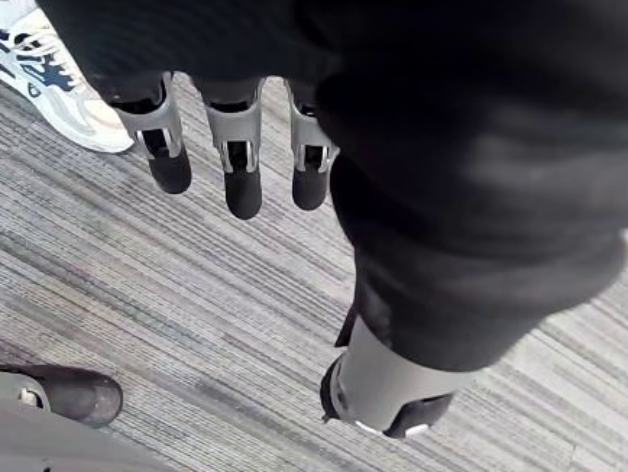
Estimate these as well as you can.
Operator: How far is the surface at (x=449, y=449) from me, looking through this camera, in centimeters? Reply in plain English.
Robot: The surface at (x=449, y=449) appears at a camera distance of 62.8 centimeters.
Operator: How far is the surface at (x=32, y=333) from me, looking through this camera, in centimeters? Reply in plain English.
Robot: The surface at (x=32, y=333) appears at a camera distance of 48.5 centimeters.
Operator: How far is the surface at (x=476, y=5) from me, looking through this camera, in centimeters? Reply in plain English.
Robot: The surface at (x=476, y=5) appears at a camera distance of 4.7 centimeters.
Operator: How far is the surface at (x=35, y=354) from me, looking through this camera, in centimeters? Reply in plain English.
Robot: The surface at (x=35, y=354) appears at a camera distance of 48.1 centimeters.
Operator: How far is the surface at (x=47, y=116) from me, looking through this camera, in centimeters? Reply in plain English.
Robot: The surface at (x=47, y=116) appears at a camera distance of 53.6 centimeters.
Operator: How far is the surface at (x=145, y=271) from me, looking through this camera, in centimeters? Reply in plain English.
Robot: The surface at (x=145, y=271) appears at a camera distance of 54.4 centimeters.
